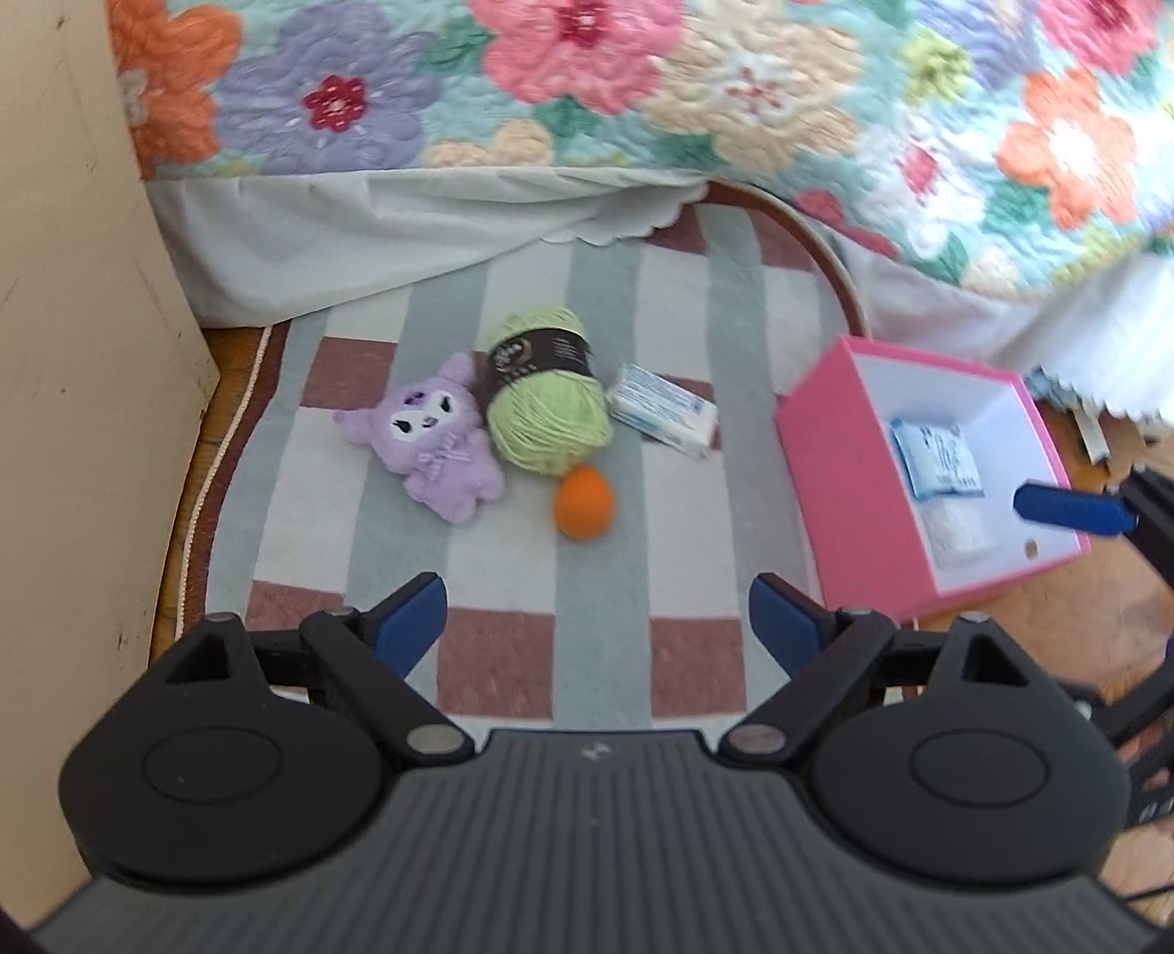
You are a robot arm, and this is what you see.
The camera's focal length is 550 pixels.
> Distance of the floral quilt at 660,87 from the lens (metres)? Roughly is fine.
approximately 0.33 m
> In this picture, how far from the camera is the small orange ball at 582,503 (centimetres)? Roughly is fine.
approximately 35 cm
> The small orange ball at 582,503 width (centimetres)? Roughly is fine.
approximately 5 cm
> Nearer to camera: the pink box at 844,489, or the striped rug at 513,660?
the striped rug
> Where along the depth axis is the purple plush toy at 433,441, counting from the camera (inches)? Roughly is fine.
approximately 14 in
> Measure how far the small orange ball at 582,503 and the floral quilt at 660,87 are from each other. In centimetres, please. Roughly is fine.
approximately 30 cm
